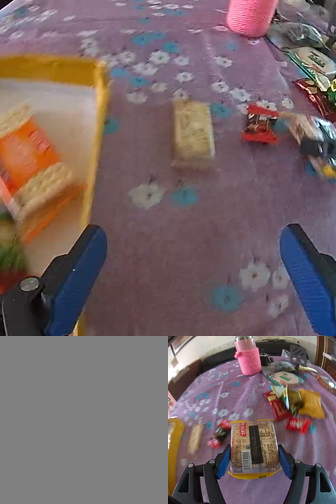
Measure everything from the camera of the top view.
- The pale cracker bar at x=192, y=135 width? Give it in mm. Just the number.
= 39
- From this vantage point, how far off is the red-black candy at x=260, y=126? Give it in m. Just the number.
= 0.282
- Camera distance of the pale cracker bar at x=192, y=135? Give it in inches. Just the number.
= 10.1
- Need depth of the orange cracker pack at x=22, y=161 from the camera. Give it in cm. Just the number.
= 18.2
